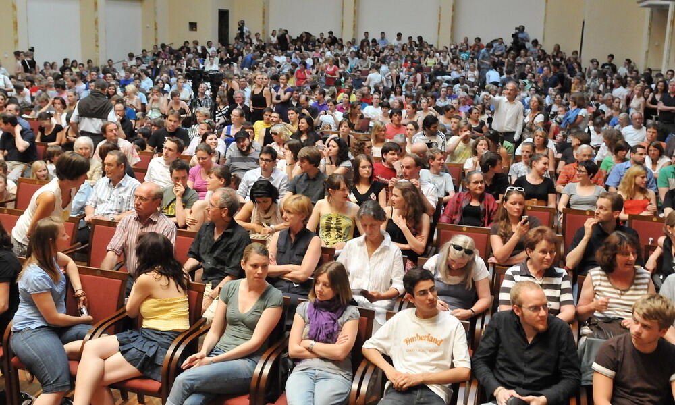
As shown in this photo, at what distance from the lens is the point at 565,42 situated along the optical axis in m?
19.1

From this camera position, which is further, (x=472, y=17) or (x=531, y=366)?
(x=472, y=17)

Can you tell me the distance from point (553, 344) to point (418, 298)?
633 mm

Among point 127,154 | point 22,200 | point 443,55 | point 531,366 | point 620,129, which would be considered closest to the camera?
point 531,366

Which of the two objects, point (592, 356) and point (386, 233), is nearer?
point (592, 356)

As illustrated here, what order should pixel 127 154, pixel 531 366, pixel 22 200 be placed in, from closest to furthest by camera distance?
pixel 531 366 → pixel 22 200 → pixel 127 154

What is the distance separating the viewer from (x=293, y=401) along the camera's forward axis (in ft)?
10.3

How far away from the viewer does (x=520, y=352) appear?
311cm

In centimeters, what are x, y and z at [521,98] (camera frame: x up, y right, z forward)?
(192, 339, 1271)

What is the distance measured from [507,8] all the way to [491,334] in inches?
736

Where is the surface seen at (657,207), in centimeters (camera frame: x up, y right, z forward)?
(-4, 254, 547)

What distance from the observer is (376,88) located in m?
15.0

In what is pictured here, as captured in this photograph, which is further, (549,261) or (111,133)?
(111,133)

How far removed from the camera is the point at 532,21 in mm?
20031

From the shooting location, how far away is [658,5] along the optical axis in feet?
52.0

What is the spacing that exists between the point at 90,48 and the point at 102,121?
35.7 ft

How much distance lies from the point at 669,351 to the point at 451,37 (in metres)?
18.8

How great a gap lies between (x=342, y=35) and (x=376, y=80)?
6619 millimetres

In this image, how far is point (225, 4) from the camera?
70.9 ft

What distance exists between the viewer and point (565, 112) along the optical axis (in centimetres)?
1007

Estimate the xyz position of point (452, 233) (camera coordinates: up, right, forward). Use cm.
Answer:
(-20, 75, 448)

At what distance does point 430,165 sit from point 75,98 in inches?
225

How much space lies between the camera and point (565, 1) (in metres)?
19.3
